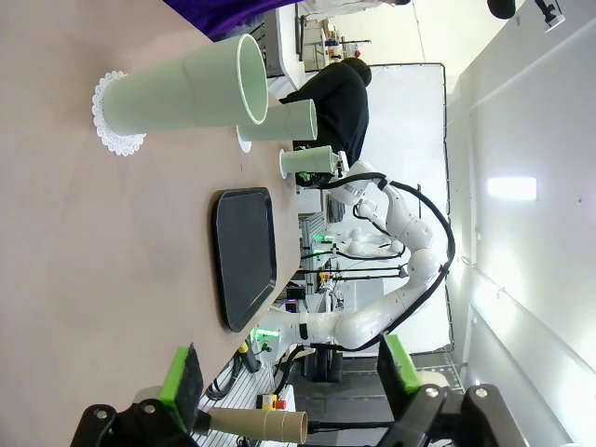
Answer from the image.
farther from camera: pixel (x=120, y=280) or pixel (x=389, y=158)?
pixel (x=389, y=158)
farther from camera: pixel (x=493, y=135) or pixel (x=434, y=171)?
pixel (x=434, y=171)
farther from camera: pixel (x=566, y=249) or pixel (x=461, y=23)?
pixel (x=461, y=23)
